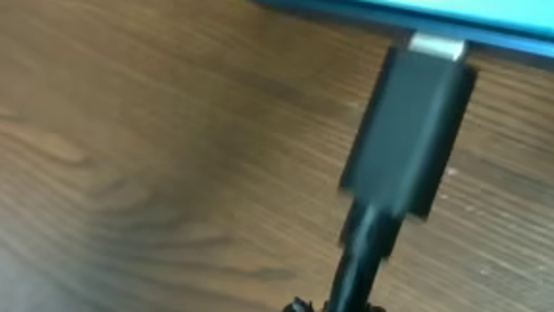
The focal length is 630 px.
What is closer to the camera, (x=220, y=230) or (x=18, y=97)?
(x=220, y=230)

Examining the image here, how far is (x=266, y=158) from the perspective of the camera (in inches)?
14.16

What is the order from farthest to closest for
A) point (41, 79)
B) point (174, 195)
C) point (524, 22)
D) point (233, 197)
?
point (41, 79)
point (174, 195)
point (233, 197)
point (524, 22)

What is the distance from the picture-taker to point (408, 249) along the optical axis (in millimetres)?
303

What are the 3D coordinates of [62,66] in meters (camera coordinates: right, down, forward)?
(-0.157, -0.067, 0.480)

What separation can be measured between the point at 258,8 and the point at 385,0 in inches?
12.47

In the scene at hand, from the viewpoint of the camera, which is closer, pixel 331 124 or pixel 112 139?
pixel 331 124

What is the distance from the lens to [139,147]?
418mm

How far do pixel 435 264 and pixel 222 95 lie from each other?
16.9 cm

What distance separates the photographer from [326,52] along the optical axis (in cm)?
35.1

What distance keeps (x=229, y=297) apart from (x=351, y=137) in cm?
11.1

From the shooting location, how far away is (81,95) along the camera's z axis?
1.512 ft

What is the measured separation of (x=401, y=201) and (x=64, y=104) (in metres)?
0.43

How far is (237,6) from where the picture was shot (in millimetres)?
395

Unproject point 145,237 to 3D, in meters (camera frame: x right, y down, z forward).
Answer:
(-0.079, 0.049, 0.399)

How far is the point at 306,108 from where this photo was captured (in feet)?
1.15

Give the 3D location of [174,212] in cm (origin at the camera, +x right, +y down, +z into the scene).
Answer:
(-6.0, 3.3, 39.0)

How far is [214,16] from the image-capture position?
0.41 meters

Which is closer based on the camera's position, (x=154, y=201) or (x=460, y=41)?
(x=460, y=41)

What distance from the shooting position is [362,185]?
0.08 metres

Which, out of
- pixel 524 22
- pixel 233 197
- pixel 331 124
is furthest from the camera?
pixel 233 197

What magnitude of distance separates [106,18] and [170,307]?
215mm

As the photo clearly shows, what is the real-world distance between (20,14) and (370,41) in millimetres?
323
